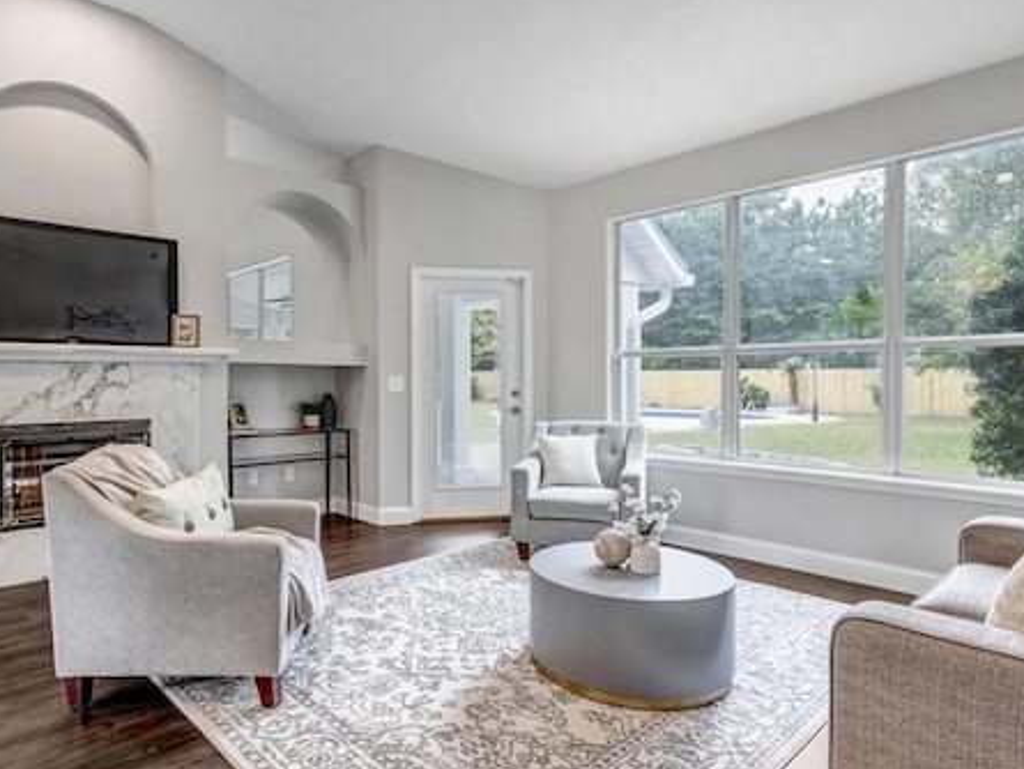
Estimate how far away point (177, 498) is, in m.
2.478
